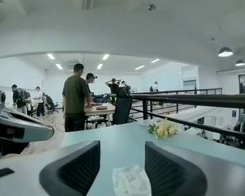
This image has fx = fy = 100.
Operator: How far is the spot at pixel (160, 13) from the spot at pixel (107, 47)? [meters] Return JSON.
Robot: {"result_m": 2.09}
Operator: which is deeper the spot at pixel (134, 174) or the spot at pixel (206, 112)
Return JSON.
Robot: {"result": "spot at pixel (206, 112)"}
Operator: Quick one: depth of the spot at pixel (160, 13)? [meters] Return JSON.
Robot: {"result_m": 2.59}
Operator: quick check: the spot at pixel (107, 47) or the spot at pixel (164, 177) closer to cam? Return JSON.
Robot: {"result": "spot at pixel (164, 177)"}
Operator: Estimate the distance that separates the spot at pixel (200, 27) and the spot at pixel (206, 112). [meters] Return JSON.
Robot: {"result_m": 3.58}
